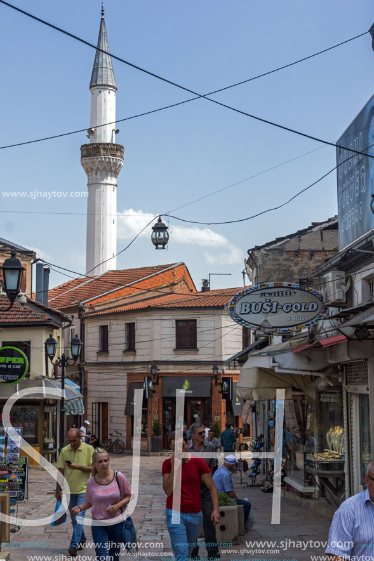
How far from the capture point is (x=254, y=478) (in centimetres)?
1836

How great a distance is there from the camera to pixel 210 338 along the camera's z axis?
34926 mm

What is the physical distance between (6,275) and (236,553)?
524cm

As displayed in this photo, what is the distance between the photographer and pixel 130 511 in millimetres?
7836

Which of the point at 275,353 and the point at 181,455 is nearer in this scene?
the point at 181,455

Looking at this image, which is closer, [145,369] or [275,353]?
[275,353]

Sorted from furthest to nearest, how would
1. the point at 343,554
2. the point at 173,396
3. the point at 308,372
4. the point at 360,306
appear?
the point at 173,396, the point at 308,372, the point at 360,306, the point at 343,554

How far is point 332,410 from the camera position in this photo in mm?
13709

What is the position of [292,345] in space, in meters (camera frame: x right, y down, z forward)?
(2.35, 1.45, 15.02)

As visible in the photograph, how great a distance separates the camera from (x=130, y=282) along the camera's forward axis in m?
40.5

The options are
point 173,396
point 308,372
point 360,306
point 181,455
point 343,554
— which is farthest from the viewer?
point 173,396

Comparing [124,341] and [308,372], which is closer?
[308,372]

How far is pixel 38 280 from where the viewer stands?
30.5 meters

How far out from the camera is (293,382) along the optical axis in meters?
14.6

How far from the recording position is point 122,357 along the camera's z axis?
36.3 m

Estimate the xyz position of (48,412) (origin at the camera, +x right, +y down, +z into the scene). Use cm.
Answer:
(-518, 493, 2521)

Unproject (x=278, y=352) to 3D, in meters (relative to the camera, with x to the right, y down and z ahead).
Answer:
(1.79, 1.41, 13.19)

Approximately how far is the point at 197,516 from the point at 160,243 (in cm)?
1044

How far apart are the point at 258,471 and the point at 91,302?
2097cm

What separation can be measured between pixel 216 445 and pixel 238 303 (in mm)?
7753

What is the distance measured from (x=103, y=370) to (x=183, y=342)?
5286mm

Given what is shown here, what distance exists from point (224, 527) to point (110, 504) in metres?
3.10

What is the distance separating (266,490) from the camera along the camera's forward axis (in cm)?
1679
